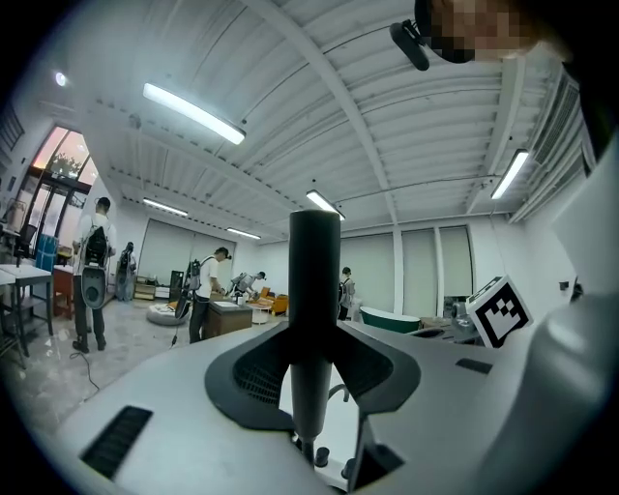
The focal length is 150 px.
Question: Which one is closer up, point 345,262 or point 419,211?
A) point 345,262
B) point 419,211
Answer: B

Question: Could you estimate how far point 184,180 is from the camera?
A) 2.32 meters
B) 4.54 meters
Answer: A

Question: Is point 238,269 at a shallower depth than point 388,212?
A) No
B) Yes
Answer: A

